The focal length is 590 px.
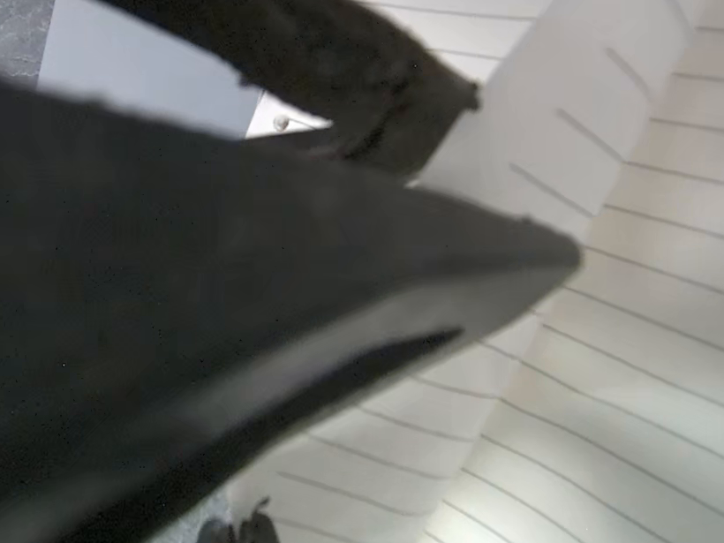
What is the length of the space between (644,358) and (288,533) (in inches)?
2.78

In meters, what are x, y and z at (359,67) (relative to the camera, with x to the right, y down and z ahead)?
(-0.001, -0.021, 0.064)

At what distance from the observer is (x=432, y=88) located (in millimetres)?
72

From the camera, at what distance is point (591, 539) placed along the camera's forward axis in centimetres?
12.5

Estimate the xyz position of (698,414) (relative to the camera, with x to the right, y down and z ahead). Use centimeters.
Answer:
(5.4, 2.1, 11.7)

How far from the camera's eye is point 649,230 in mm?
121

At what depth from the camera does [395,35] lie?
0.063m

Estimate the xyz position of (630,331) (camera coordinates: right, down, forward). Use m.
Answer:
(0.047, 0.009, 0.122)

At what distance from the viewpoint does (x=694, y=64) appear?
0.118 metres

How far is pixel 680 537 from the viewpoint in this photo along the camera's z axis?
0.119 m

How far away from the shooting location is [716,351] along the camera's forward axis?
0.381 feet

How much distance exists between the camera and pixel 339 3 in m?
0.057

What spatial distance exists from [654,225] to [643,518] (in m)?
0.048

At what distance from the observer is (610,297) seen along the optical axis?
0.407ft
